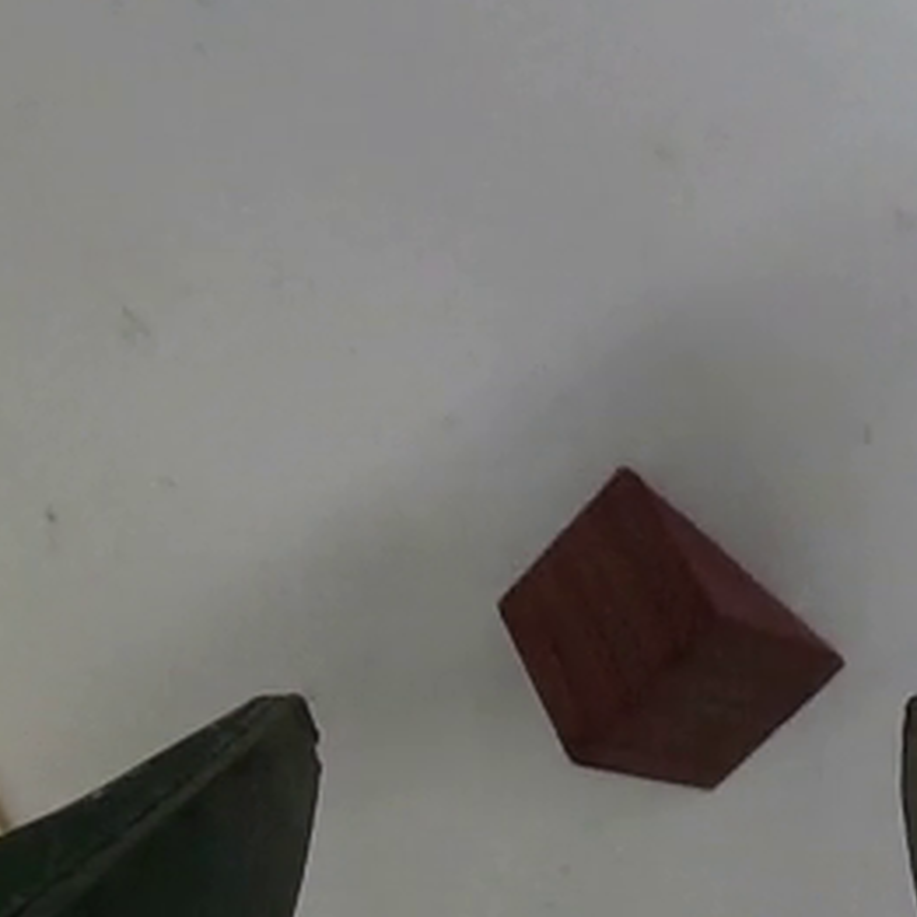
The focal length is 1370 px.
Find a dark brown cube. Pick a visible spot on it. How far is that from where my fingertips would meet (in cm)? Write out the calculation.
Where the fingertips would meet: pixel (596, 725), depth: about 14.9 cm
Dark brown cube: pixel (666, 663), depth: about 17.3 cm
Ahead = object depth - fingertip depth = 17.3 - 14.9 = 2.4 cm
Right of the fingertips: about 0.8 cm
Down from the fingertips: about -0.5 cm
Distance = sqrt(ahead^2 + right^2 + down^2) = sqrt(2.4^2 + 0.8^2 + (-0.5)^2) = 2.6 cm
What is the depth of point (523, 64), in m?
0.170
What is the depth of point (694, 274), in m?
0.174
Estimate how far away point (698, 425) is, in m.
0.181
